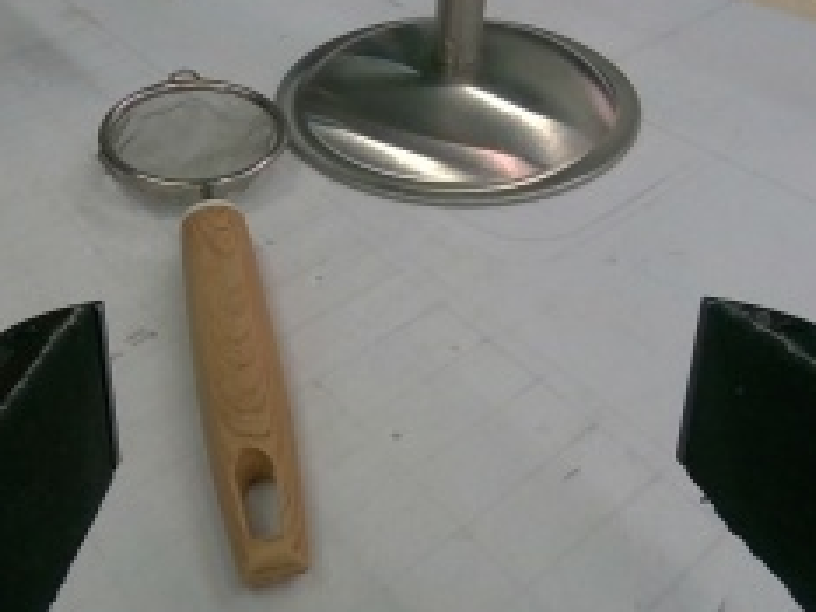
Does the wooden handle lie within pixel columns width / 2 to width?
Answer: no
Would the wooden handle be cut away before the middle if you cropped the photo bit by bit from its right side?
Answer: no
